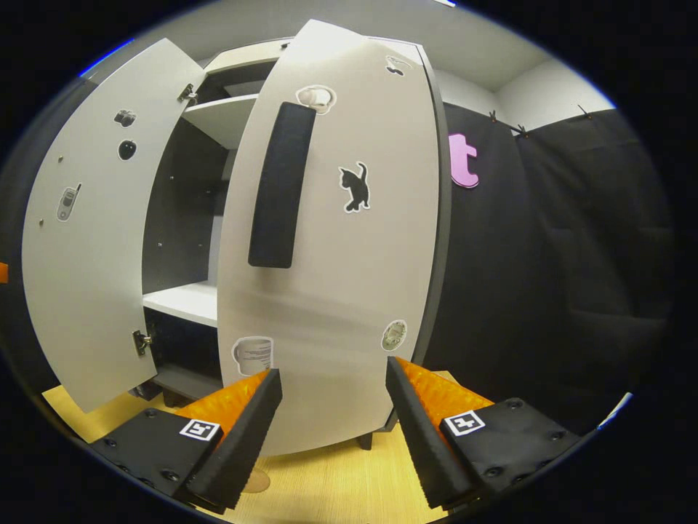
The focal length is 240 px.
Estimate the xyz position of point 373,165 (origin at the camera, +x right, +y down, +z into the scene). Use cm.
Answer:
(2.9, -12.2, 24.0)

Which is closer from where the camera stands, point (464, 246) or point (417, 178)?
point (417, 178)

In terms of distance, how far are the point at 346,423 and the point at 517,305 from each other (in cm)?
93.6

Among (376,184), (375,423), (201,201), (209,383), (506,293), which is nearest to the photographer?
(376,184)

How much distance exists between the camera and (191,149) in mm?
387

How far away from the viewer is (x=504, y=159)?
2.710 feet

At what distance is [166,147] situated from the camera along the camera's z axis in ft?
0.982

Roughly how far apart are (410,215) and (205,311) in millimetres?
352

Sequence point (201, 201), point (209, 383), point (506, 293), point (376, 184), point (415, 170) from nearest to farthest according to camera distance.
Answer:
point (376, 184)
point (415, 170)
point (209, 383)
point (201, 201)
point (506, 293)

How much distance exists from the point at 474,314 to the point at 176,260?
102.7cm

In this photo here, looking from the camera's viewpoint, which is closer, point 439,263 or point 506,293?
point 439,263

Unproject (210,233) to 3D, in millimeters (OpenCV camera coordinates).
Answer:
(-385, -92, 566)

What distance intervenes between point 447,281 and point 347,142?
29.87 inches

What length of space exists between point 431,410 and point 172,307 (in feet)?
1.302

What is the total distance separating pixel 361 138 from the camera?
0.229 metres

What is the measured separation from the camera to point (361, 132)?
227 millimetres

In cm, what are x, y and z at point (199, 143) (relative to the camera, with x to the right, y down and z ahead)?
(-35.2, -33.5, 40.9)

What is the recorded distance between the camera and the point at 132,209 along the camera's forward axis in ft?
0.842

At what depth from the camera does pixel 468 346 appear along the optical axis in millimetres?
837

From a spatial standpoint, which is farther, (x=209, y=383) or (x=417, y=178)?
(x=209, y=383)

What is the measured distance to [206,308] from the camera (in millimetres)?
339

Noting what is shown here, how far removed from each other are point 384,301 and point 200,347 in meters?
0.553

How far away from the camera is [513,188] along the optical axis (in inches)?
32.44
